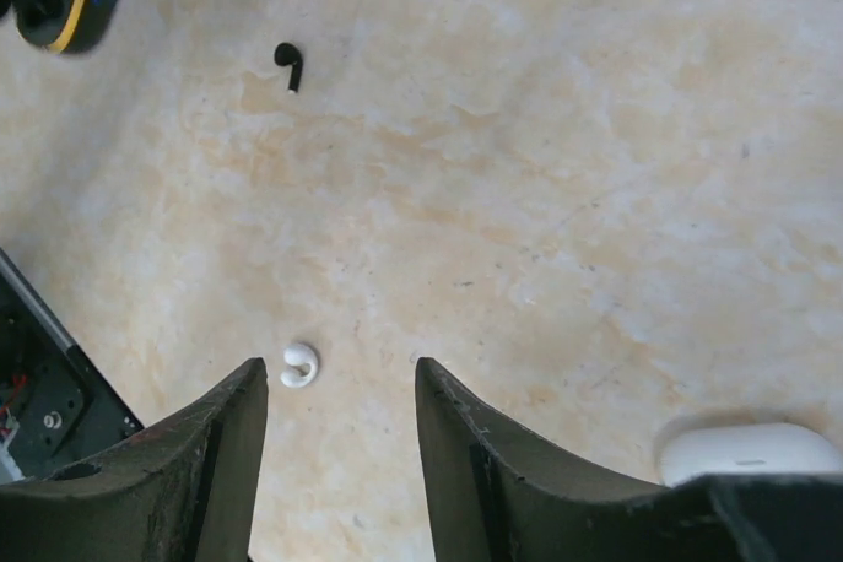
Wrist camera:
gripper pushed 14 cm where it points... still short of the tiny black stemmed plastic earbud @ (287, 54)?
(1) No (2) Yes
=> (2) Yes
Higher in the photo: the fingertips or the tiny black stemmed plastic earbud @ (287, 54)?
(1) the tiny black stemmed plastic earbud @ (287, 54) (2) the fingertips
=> (1) the tiny black stemmed plastic earbud @ (287, 54)
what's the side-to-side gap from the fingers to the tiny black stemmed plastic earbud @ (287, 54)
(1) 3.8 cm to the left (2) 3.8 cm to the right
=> (1) 3.8 cm to the left
